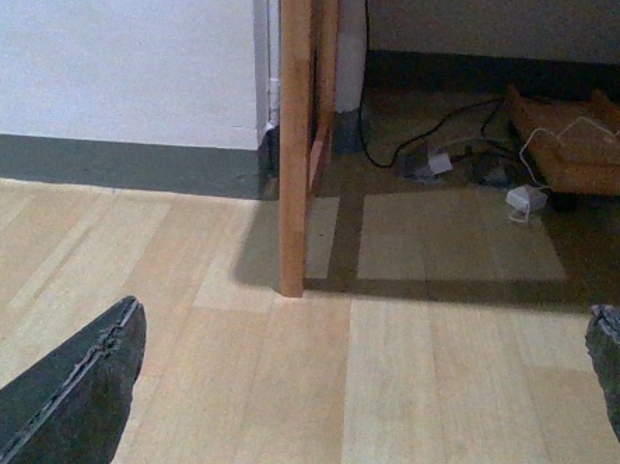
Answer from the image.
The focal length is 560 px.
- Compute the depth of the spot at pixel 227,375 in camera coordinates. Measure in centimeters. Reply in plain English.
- Depth: 74.1 cm.
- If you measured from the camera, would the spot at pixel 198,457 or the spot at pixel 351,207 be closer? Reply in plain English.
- That would be the spot at pixel 198,457.
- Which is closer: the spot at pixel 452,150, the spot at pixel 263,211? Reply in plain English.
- It looks like the spot at pixel 263,211 is nearer.
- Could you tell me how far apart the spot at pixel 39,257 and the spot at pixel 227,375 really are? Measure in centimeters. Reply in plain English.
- approx 43.3 cm
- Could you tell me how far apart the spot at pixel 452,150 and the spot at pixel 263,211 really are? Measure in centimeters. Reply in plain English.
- It comes to 50.6 cm.
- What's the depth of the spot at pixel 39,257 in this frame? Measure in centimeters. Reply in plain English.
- It's roughly 95.2 cm from the lens.
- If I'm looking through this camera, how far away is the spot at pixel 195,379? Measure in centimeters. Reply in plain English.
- The spot at pixel 195,379 sits about 73.4 cm away.
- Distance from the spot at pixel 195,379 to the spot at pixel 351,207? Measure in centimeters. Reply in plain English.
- It's about 48.6 cm.
